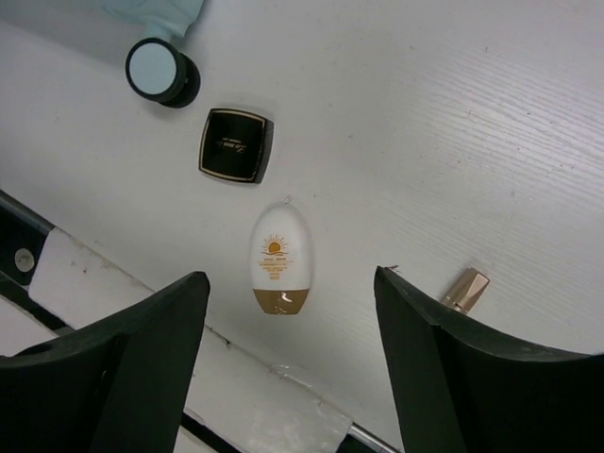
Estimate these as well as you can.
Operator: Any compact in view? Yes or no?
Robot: Yes
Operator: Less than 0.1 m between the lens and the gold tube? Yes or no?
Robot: No
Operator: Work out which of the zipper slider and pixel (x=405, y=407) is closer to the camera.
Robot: I can't tell, because I don't see any zipper slider.
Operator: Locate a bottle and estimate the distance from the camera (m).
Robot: (x=281, y=260), 0.341 m
